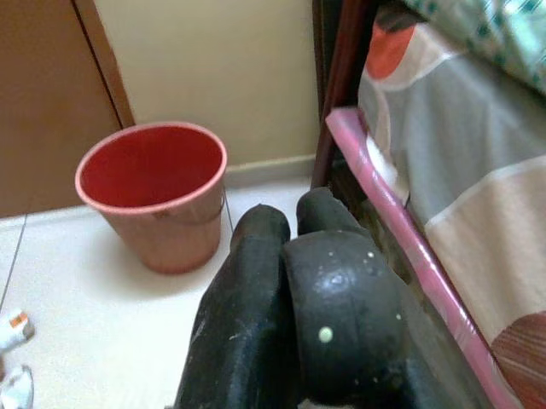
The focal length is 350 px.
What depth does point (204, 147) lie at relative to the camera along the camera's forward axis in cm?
79.4

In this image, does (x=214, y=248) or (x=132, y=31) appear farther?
(x=214, y=248)

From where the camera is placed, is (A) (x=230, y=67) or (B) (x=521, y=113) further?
(A) (x=230, y=67)

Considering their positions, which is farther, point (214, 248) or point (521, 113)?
point (214, 248)

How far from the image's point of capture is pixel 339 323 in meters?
0.067

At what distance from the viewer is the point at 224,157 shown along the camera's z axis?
72.3cm

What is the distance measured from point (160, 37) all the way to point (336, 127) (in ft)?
1.294

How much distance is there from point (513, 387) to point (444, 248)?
0.551 ft

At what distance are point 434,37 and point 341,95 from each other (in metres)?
0.267

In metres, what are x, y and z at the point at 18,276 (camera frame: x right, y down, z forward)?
(-0.618, 0.187, 0.832)

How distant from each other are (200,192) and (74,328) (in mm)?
429

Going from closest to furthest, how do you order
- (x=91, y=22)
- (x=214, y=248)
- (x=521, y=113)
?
(x=521, y=113)
(x=91, y=22)
(x=214, y=248)

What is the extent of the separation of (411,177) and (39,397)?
79.3cm

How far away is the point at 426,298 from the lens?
1.694ft

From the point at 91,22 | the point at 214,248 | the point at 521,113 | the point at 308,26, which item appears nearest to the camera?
the point at 521,113

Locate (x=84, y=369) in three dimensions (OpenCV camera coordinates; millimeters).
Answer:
(-389, 347, 703)

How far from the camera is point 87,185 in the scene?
684 mm

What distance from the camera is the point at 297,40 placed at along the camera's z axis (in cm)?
74.4

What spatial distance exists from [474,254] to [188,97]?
652 millimetres

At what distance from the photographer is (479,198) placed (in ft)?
1.339

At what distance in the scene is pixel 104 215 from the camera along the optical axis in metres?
0.662

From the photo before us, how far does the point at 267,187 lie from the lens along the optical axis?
1.018 m

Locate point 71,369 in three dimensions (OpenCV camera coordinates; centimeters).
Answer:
(-41.5, 34.7, 70.3)
